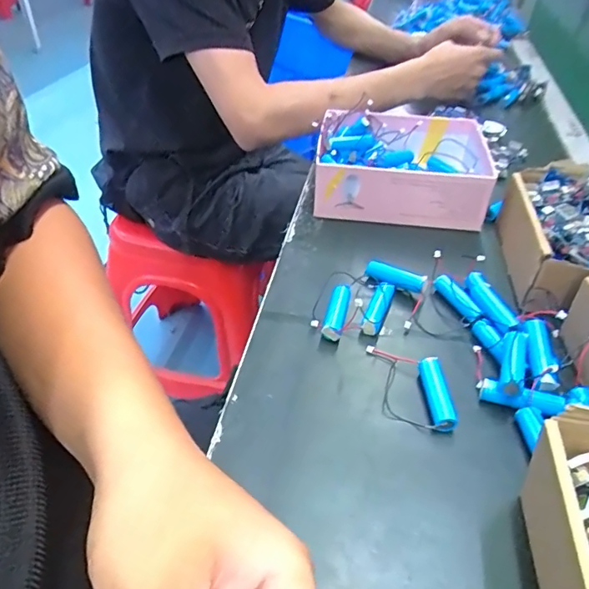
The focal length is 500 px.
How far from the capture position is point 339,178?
18.61 inches

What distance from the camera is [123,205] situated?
968 millimetres

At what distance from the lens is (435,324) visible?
38.8 centimetres

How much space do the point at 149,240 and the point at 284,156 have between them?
323 millimetres

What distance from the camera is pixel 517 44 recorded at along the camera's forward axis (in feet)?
3.515

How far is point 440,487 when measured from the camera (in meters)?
0.284

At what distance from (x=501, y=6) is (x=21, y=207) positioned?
1195 mm

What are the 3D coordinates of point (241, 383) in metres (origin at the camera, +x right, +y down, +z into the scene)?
(-0.035, 0.059, 0.337)

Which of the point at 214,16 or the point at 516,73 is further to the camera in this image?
the point at 516,73

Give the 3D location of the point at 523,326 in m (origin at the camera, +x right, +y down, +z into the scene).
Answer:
(0.159, 0.022, 0.351)

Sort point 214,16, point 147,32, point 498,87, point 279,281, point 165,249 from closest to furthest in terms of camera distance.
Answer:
point 279,281
point 214,16
point 147,32
point 498,87
point 165,249

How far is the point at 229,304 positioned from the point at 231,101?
54.6cm

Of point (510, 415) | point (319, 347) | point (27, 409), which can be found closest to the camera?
point (27, 409)

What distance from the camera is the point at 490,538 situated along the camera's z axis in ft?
0.861

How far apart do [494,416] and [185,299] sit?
824 mm

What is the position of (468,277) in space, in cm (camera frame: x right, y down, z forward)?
(14.2, -1.4, 41.2)

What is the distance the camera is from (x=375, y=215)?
49.3 cm

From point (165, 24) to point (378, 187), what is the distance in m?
0.408

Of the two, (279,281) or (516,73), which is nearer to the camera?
(279,281)

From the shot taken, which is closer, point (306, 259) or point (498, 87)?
point (306, 259)

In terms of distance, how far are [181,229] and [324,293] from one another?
57.2cm

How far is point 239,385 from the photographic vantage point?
33.6cm

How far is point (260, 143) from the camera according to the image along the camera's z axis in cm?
66.8
